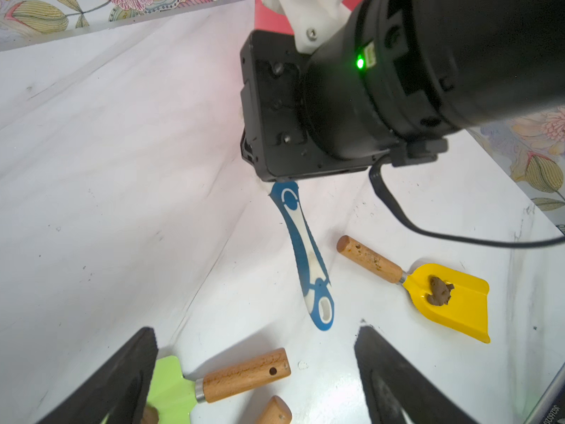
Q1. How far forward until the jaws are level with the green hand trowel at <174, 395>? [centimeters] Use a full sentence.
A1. Looking down the gripper's axis, the fingertips are behind the green hand trowel at <174, 395> by 5.9 cm.

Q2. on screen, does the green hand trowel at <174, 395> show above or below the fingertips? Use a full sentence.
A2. In the photo, the green hand trowel at <174, 395> is below the fingertips.

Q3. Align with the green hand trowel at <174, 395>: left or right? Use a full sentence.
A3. To line up with the green hand trowel at <174, 395>, the gripper must shift left.

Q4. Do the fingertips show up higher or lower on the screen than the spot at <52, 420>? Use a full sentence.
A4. The fingertips are higher in the image.

